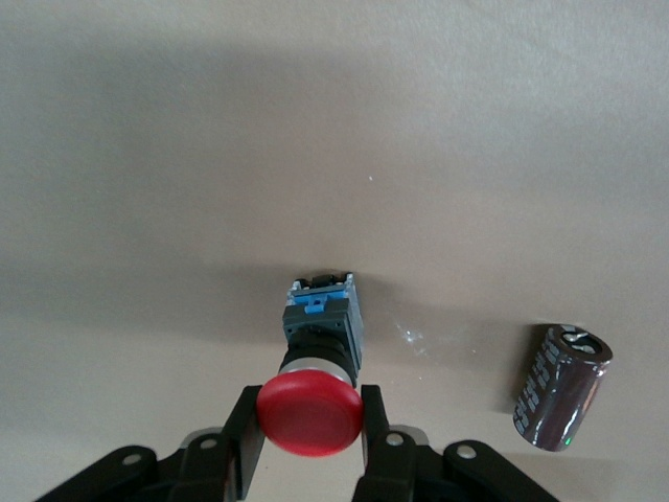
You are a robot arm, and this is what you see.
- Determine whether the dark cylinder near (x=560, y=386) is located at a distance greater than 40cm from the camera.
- no
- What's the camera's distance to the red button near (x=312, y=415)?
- Somewhere near 13.5cm.
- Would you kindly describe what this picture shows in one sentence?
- A black gripper holds a push-button switch with a round red cap and a blue and grey body above a plain pale surface, with a shiny dark brown cylinder lying to the right.
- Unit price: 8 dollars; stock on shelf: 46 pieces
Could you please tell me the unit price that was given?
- 8 dollars
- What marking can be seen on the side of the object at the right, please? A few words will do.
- Pale printed lettering
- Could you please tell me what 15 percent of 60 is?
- It is 9
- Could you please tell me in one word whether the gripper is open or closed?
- Closed
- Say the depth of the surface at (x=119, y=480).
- Depth: 9.9cm.
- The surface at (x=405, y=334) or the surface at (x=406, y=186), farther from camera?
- The surface at (x=405, y=334) lies farther out.
